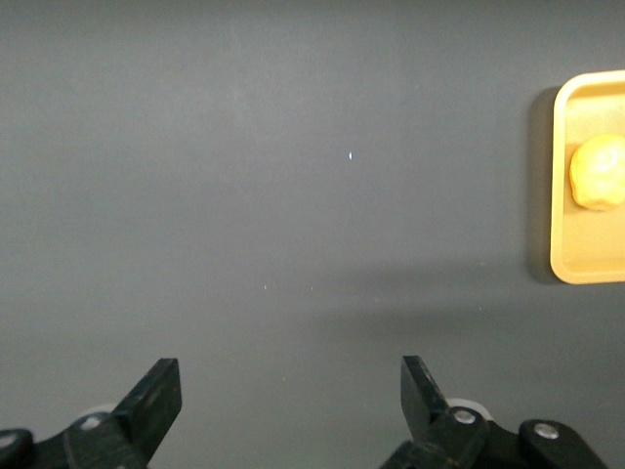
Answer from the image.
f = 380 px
Along the viewing direction, how far away is the potato seen at (598, 171)? Use millimeters. A rough figure will do. Number only.
452
From this vantage point, how far off is pixel (253, 146)? Use millimeters. A rough figure will do. Number only.
509
Pixel (183, 196) is less than 800 mm from camera, true? Return a boolean.
True
How far apart are the potato seen at (598, 171) and pixel (350, 54) in real space, point to point? Use millimeters. A rough figure will do. Number only.
337
